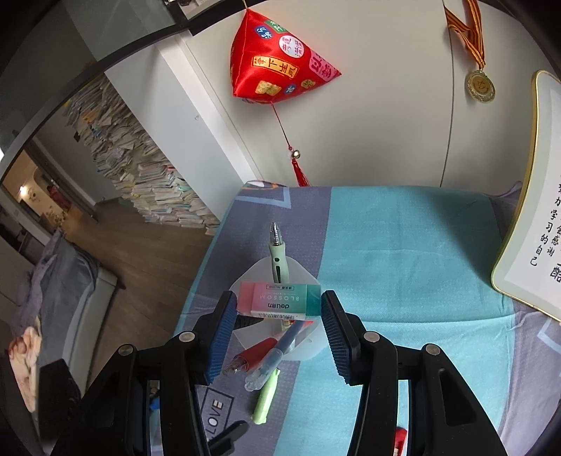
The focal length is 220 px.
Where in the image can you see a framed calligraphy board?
[533,218]

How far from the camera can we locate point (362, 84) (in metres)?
0.310

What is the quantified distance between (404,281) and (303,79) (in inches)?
12.99

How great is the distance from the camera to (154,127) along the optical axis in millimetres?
479

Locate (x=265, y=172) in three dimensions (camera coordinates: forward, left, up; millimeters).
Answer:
(629, 38, 201)

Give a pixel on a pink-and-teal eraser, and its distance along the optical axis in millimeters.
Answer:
(279, 302), 116 millimeters

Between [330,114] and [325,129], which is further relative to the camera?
[325,129]

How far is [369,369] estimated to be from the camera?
6.3cm

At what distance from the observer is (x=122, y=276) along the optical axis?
4.163 ft

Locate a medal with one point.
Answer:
(479, 86)

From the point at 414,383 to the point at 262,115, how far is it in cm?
53.3

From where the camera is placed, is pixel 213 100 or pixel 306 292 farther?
pixel 213 100

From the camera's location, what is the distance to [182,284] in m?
1.027

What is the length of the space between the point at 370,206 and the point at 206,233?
103.2 centimetres

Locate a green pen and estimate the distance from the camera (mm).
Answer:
[279, 260], 144 mm

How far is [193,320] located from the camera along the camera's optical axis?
26.3 centimetres

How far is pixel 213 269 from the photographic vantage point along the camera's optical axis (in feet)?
0.983

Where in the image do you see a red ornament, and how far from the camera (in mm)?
(277, 74), 246 mm

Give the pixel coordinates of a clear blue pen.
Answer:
(277,354)

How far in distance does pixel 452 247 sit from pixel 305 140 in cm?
40.5

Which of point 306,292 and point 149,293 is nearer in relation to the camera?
point 306,292

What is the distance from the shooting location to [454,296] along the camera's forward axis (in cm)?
16.7

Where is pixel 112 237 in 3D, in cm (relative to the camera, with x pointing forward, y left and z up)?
(168.7, 164.9, 2.4)
